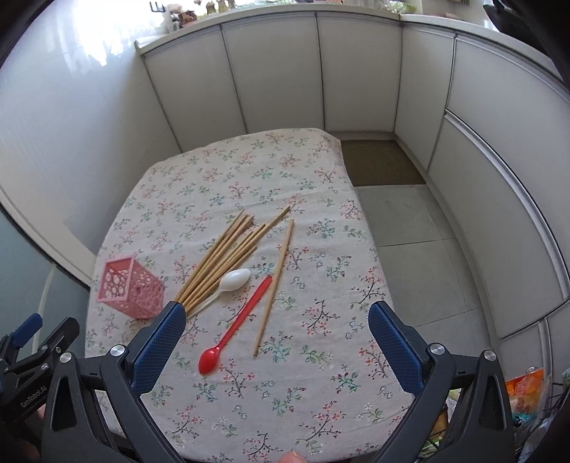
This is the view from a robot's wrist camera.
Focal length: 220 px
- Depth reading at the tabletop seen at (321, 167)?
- 483 mm
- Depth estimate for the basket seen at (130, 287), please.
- 260 mm
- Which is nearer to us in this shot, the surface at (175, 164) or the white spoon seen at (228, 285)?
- the white spoon seen at (228, 285)
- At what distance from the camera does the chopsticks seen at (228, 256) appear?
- 374 mm
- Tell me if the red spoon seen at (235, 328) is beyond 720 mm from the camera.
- no
